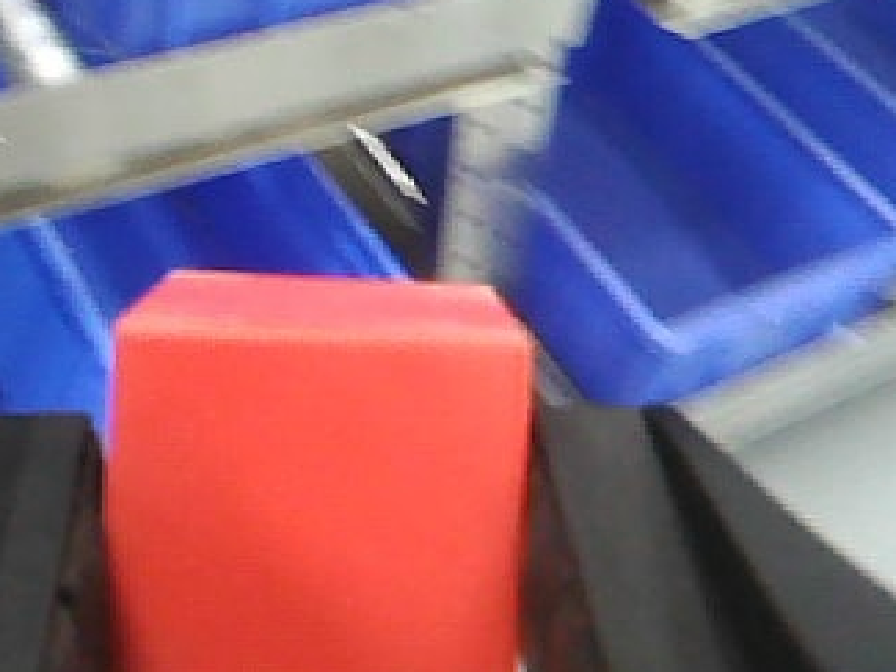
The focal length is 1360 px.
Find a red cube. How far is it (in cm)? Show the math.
Location: (318, 439)
Endpoints: (104, 499), (523, 522)
Span in the image = √((523 − 104)² + (522 − 499)²) = 420 px
True span ≈ 3.4 cm
Depth = focal length × true span / span in the image = 1360 × 3.4 / 420 = 11.0 cm
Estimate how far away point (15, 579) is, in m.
0.096
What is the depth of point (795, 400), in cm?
140.7
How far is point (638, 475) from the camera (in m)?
0.107
